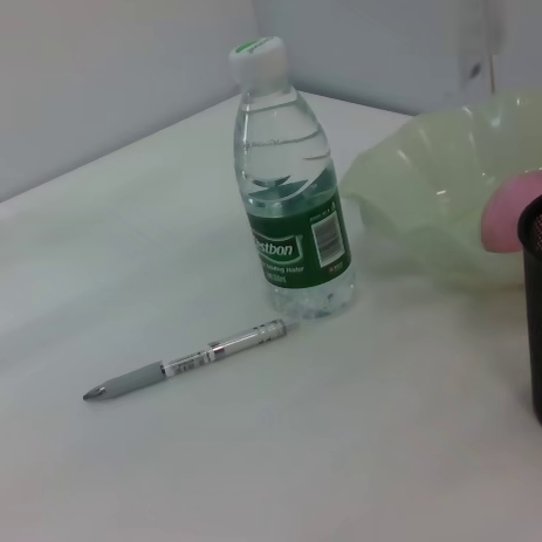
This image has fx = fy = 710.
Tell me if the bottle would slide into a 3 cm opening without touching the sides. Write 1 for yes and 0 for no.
0
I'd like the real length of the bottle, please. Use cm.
17.7
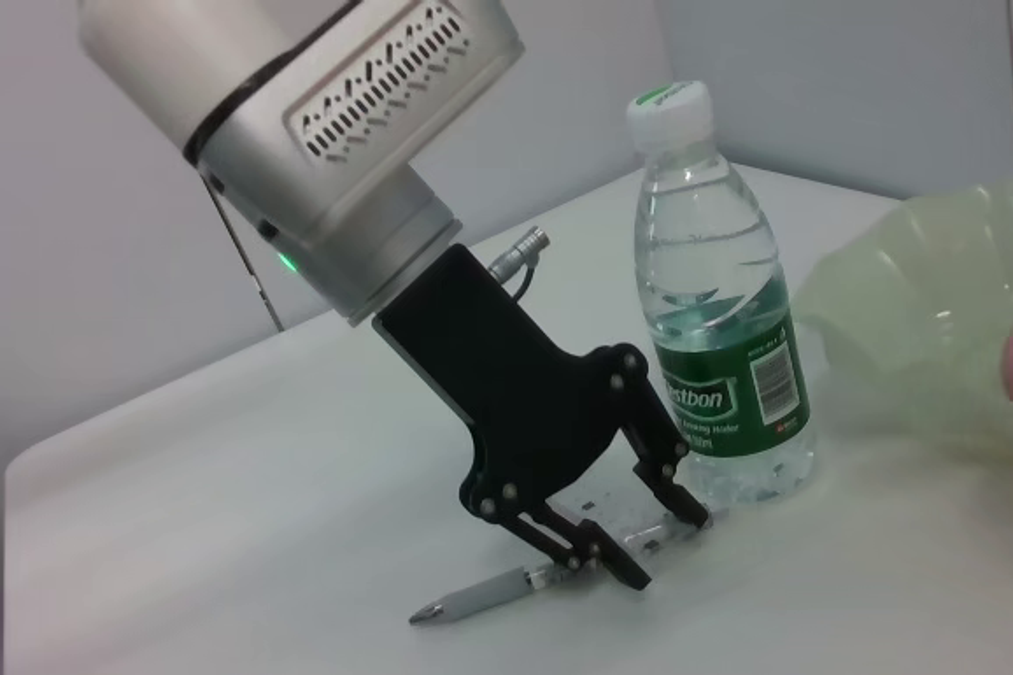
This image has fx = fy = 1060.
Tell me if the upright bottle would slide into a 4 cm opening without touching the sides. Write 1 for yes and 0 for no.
0
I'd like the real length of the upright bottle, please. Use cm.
17.9
